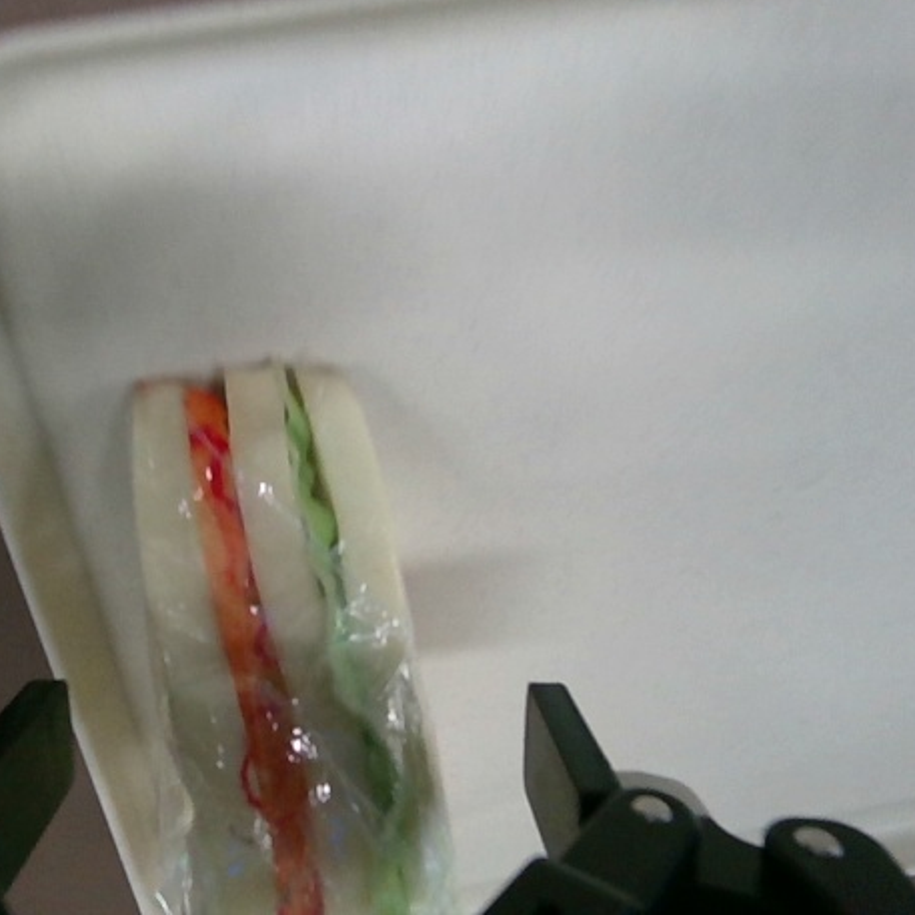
jaw alignment to the tray @ (679,317): right by 3 inches; up by 3 inches
tool tip to the tray @ (679,317) along axis: 1 inch
the sandwich @ (287,637) depth value: 6 inches
